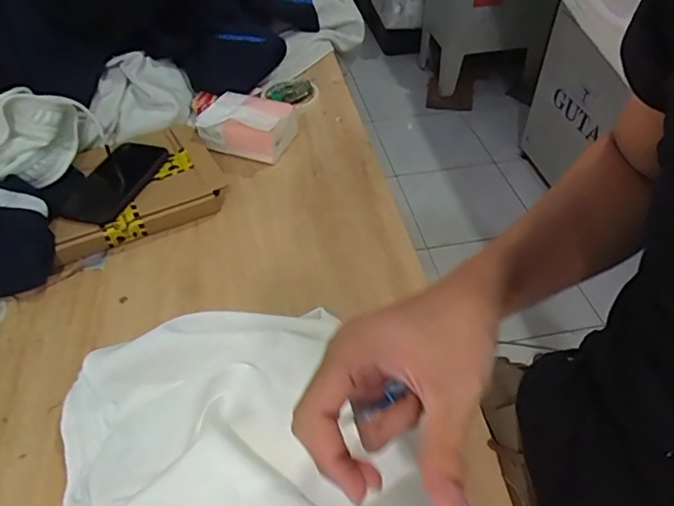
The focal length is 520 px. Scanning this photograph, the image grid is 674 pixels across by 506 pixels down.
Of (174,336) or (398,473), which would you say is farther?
(174,336)

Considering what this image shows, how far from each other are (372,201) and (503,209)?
153.6cm

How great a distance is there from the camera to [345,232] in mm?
661

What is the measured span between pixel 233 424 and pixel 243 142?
43.9 centimetres

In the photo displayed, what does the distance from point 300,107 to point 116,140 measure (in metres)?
0.28

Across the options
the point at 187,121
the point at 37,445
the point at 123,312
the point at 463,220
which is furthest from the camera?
the point at 463,220

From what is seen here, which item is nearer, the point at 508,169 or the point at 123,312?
the point at 123,312

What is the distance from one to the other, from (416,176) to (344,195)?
1407 millimetres

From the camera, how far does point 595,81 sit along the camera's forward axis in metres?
1.58

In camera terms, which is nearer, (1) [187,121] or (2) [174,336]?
(2) [174,336]

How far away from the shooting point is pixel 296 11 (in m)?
1.06

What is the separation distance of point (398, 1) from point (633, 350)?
260.9 cm

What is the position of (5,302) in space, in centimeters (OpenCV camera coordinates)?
(-37.2, 5.6, 58.5)

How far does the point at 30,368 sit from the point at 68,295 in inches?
3.74

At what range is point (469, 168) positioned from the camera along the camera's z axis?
216.4cm

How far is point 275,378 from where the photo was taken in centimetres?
46.9

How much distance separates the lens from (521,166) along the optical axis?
7.152ft

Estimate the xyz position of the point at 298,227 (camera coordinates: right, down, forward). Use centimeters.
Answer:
(-4.9, -3.2, 66.6)

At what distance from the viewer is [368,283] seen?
59.4 cm

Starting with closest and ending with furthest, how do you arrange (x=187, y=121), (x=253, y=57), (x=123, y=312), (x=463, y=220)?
(x=123, y=312), (x=187, y=121), (x=253, y=57), (x=463, y=220)

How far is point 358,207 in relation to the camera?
0.69 meters

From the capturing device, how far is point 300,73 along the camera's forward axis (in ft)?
3.04

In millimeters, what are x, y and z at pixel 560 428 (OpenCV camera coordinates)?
(155, 122, 362)
